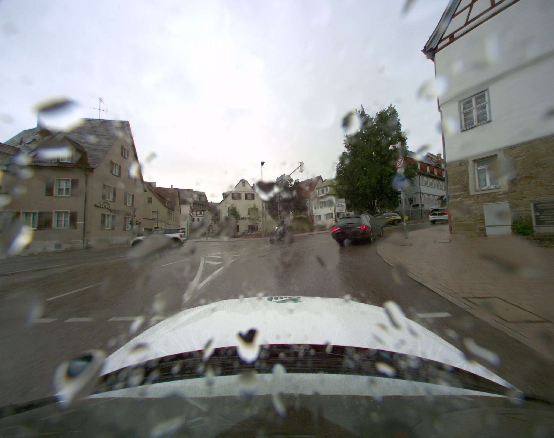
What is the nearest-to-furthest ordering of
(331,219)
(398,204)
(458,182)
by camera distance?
(458,182), (398,204), (331,219)

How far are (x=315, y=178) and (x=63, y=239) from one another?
57.4 metres

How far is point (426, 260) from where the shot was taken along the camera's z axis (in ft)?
19.7

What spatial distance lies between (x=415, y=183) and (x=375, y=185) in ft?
27.7

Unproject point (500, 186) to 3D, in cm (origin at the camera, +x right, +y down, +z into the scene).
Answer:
(972, -137, 917)

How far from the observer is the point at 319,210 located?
171 ft

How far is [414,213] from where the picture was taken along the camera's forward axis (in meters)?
34.2

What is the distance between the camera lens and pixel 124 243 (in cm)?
2511

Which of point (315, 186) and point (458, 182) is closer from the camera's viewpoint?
point (458, 182)

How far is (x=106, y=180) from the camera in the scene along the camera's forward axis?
75.5 ft

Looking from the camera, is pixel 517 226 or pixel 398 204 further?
pixel 398 204

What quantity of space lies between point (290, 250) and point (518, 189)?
32.9ft

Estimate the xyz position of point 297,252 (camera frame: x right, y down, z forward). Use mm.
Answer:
(724, 1493, 8985)

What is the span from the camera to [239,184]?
40.3 metres

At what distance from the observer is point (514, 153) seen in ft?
29.1

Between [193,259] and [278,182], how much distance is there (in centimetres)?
1541

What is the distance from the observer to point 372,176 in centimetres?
2910

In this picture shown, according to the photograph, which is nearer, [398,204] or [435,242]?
[435,242]

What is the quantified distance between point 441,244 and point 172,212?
49.0 m

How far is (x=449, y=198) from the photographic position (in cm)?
1082

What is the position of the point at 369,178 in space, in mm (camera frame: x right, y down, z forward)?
(12505, -5382, 29156)

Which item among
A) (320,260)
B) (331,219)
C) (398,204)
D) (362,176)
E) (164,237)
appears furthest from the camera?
(331,219)

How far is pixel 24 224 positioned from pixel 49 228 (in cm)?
225
